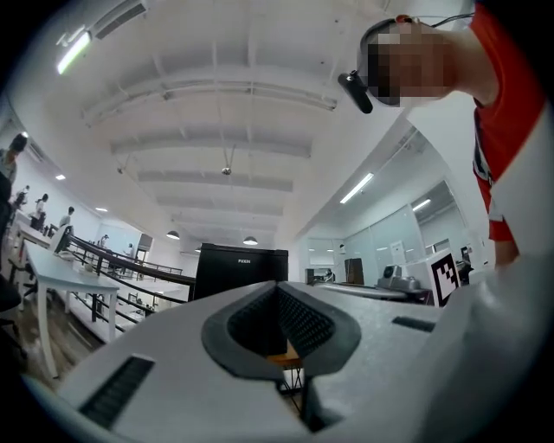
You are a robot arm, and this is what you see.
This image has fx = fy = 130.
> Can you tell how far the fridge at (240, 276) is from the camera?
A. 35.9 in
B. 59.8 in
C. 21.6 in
C.
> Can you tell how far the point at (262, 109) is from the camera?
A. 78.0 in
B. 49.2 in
A.
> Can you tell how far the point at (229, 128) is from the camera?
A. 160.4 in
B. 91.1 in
B.
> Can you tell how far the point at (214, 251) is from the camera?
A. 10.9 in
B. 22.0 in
B.
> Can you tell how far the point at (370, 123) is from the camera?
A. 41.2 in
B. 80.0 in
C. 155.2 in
A.
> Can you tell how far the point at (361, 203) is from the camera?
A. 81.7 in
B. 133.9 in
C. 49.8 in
B.
